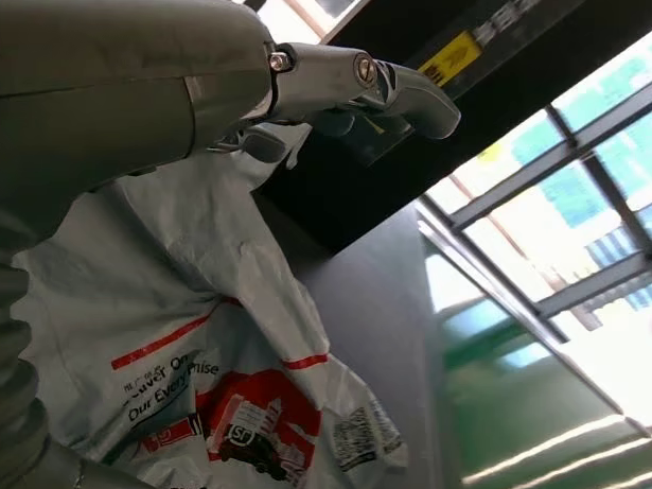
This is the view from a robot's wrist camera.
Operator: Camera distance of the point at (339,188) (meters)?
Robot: approximately 0.411 m
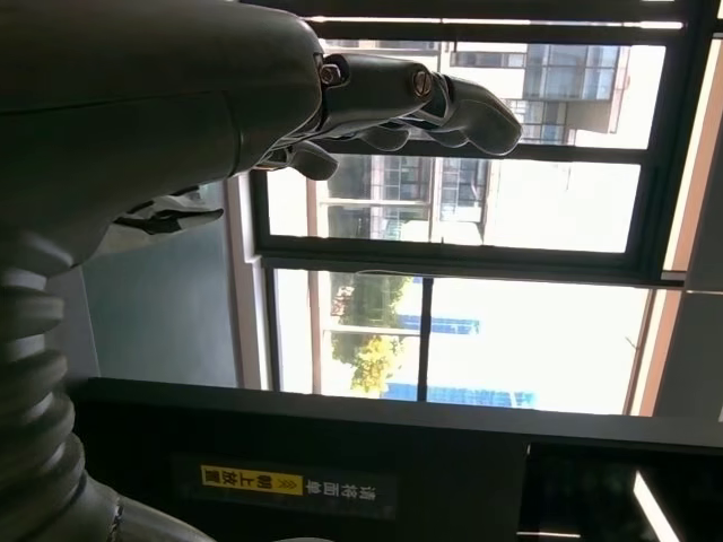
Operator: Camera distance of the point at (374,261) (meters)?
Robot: approximately 2.864 m
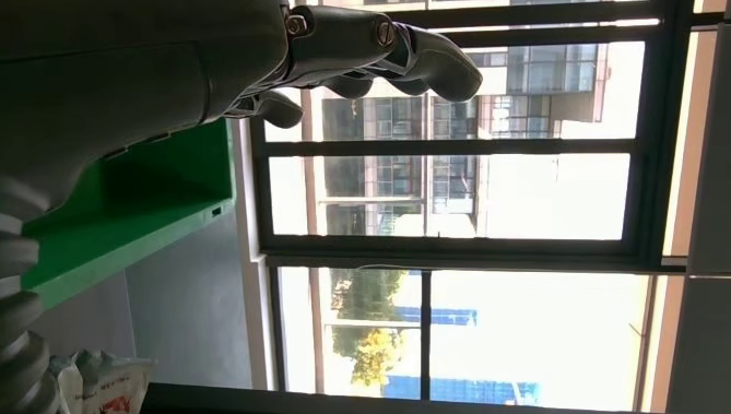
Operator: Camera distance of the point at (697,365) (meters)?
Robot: approximately 2.555 m
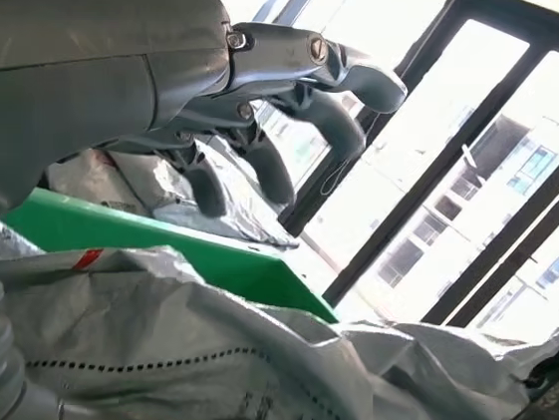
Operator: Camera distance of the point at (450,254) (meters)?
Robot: approximately 2.554 m
